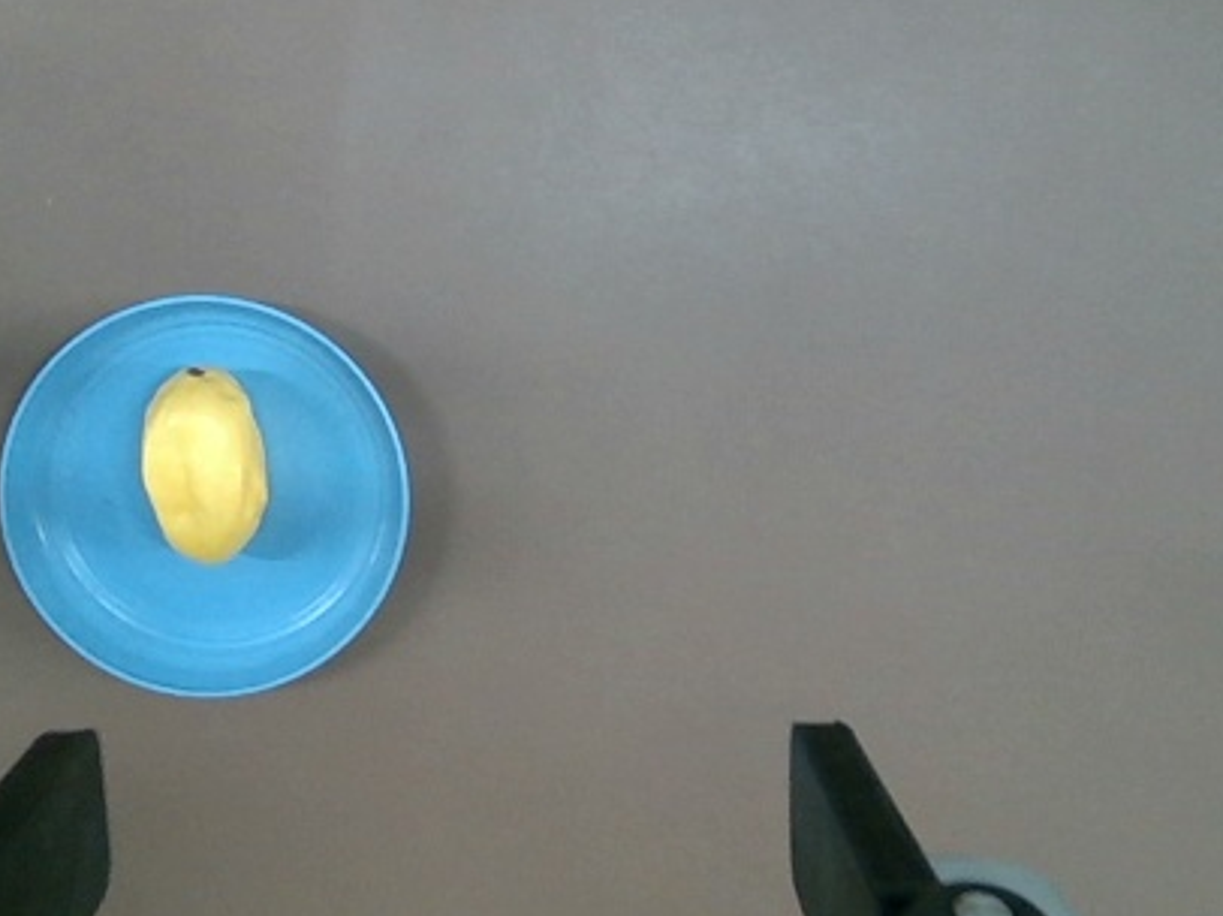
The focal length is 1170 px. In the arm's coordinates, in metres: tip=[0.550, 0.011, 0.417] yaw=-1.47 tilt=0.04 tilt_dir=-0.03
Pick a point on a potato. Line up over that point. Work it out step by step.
Potato: pixel (203, 465)
Where the gripper would land: (491, 381)
Error right in the picture ≈ -0.127 m
Error up in the picture ≈ -0.027 m
Picture right, in the arm's axes = (cos(yaw), sin(yaw)) = (cos(-1.47), sin(-1.47)) = (0.101, -0.995)
Picture up, in the arm's axes = (-sin(yaw), cos(yaw)) = (0.995, 0.101)
Move = error right × picture right + error up × picture up = -0.127 × (0.101, -0.995) + (-0.027) × (0.995, 0.101) = (-0.040, 0.124) m
Target = tip + move = (0.550, 0.011) + (-0.040, 0.124) = (0.510, 0.135) m
Length of the move = √((-0.040)² + 0.124²) = 0.130 m
Already lined up (within 0.02 m)? 0.130 ≥ 0.02, so no
